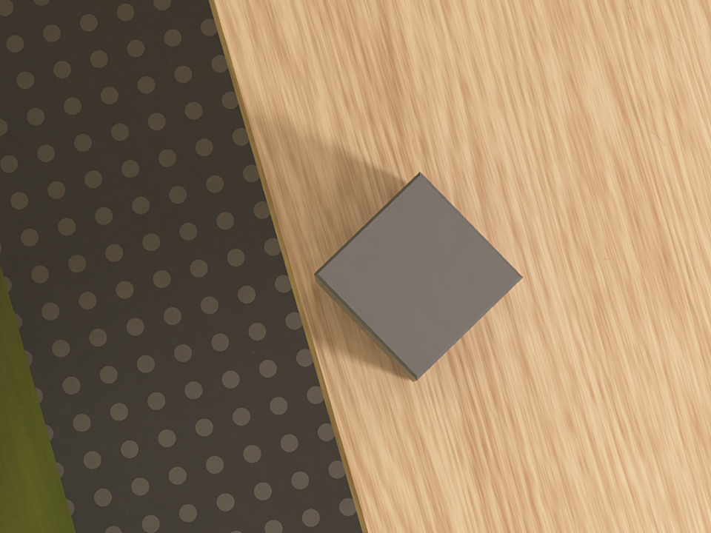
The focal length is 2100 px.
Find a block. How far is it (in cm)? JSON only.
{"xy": [417, 277], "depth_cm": 72.1}
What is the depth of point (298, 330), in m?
1.49
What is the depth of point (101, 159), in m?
1.50
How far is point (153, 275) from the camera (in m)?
1.49
